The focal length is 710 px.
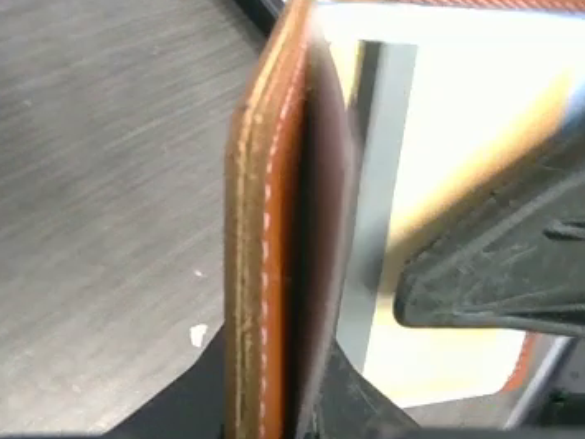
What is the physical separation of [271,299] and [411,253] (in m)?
0.088

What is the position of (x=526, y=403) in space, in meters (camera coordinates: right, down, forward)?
(0.171, 0.134, 0.518)

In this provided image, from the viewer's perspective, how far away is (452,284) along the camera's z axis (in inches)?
5.71

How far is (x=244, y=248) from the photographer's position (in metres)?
0.068

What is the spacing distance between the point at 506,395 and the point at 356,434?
457mm

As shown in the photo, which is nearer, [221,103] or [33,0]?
[33,0]

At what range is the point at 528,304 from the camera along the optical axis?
0.510 ft

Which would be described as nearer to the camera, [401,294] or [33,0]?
[401,294]

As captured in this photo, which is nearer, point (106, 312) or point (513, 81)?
point (513, 81)

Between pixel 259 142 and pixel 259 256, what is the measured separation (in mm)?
11

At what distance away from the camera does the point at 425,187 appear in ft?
0.480

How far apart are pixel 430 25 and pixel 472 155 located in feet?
0.100

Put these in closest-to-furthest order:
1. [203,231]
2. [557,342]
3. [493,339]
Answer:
1. [493,339]
2. [203,231]
3. [557,342]

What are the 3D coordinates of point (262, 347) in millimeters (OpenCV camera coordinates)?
(-3, 12, 68)

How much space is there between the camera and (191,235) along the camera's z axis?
0.322 meters

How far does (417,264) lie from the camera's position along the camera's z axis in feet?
0.470

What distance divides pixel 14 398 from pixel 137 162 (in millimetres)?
111

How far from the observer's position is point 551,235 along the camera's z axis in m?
0.147

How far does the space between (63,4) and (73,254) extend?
4.15 inches

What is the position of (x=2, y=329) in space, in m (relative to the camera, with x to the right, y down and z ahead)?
(-0.104, 0.039, 0.252)

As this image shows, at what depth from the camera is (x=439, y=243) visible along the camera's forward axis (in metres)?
0.144

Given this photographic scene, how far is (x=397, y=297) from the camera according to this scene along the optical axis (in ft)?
0.475

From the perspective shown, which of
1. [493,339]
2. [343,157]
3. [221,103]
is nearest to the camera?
[343,157]
